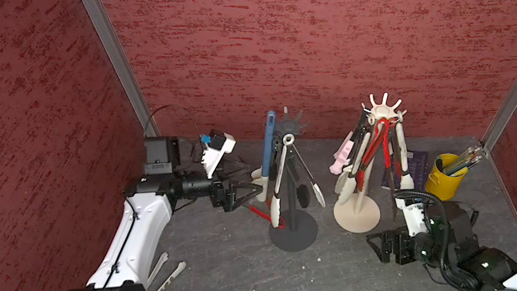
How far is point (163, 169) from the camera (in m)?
0.65
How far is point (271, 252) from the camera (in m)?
0.96
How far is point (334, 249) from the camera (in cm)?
96.9
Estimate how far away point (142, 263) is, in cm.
48.5
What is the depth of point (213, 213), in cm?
105.2
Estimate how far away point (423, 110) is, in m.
1.16
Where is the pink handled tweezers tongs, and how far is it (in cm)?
(341, 157), 80.0 cm
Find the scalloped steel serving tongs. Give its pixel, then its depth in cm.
(346, 181), 82.2 cm
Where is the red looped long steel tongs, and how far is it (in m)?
(388, 124), 0.723 m
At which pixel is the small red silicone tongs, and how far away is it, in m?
(385, 122), 0.704 m
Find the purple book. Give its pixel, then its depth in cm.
(418, 163), 116.0 cm
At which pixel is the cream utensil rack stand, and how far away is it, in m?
(356, 214), 1.038 m
